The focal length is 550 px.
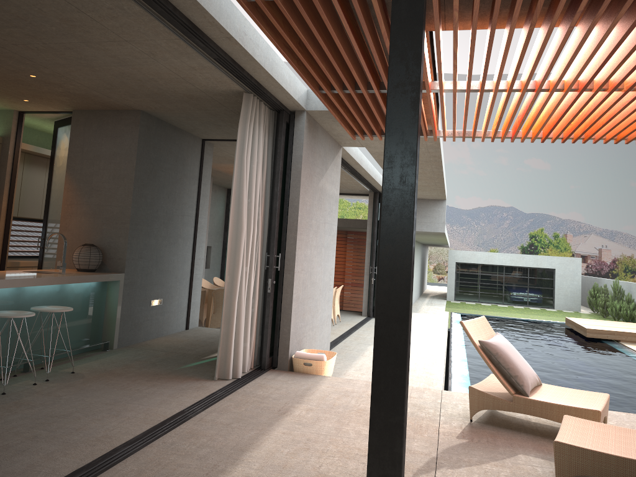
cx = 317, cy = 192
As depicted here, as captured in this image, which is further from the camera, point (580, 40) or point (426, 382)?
point (426, 382)

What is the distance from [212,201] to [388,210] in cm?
1367

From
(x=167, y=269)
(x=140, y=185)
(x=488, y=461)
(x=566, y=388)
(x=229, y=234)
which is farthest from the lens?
(x=167, y=269)

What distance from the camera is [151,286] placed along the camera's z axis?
7326mm

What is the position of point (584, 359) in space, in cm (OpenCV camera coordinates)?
(482, 303, 991)

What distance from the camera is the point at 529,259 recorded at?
29.4 m

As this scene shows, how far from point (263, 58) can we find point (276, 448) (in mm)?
3194

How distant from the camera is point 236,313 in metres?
5.62

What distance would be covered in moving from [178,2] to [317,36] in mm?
975

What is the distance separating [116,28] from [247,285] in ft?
9.46

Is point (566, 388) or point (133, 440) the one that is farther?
point (566, 388)

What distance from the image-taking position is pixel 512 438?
430cm

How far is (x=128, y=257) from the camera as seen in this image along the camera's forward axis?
6.79m

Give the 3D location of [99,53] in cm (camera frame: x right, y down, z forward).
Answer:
(-195, -123, 488)

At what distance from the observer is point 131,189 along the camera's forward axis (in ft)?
22.4

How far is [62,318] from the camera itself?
5917 millimetres

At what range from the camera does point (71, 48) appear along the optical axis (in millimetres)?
4781

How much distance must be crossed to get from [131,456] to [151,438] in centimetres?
29

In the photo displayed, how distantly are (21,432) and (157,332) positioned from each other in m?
3.86

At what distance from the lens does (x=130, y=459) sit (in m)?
3.40

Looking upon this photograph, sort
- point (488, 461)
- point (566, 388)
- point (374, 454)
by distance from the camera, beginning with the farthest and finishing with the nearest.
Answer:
point (566, 388) → point (488, 461) → point (374, 454)

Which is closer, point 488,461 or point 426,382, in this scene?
point 488,461

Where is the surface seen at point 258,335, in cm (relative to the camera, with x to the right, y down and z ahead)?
(-67, 161, 615)
